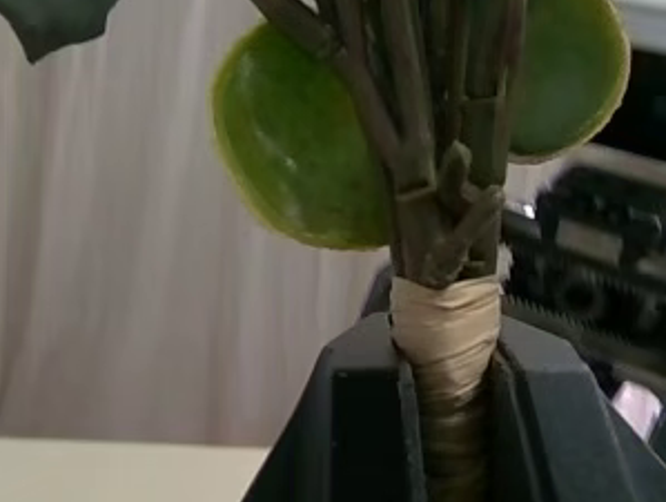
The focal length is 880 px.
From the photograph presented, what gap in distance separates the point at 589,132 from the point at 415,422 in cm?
3.4

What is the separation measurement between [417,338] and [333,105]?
24 millimetres

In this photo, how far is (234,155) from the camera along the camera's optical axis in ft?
0.300

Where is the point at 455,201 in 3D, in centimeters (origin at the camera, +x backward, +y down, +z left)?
(-7.9, -0.4, -1.1)

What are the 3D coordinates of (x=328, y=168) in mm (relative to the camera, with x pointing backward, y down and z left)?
(-87, -8, 0)

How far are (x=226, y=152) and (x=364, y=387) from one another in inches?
1.16

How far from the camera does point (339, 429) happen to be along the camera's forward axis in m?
0.073

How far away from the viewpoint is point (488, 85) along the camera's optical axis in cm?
7.9

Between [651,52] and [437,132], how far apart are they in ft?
0.525

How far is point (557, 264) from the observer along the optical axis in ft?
0.813

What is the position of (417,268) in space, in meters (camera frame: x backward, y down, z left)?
(-0.082, 0.002, -0.008)

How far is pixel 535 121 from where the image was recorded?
0.085m

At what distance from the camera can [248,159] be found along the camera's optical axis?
90 millimetres

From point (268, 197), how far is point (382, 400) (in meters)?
0.025

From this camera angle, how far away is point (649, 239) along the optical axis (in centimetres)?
23.6

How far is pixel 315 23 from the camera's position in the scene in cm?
8.5

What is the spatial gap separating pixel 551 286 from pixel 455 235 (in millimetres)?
179

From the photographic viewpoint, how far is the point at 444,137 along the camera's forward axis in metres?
0.080
